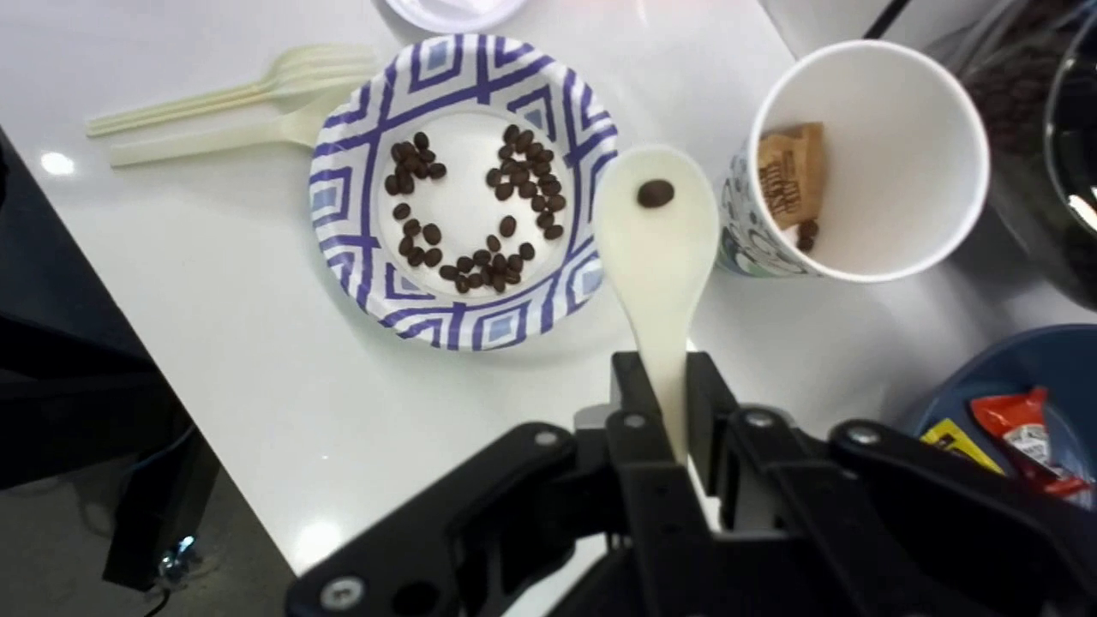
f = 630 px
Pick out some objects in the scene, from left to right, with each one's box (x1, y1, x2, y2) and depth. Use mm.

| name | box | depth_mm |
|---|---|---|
| cream plastic fork | [87, 45, 378, 137] | 322 |
| patterned paper plate | [309, 34, 617, 350] | 318 |
| brown coffee bean | [636, 179, 674, 208] | 171 |
| white paper cup | [717, 40, 989, 283] | 257 |
| blue bowl | [903, 325, 1097, 480] | 308 |

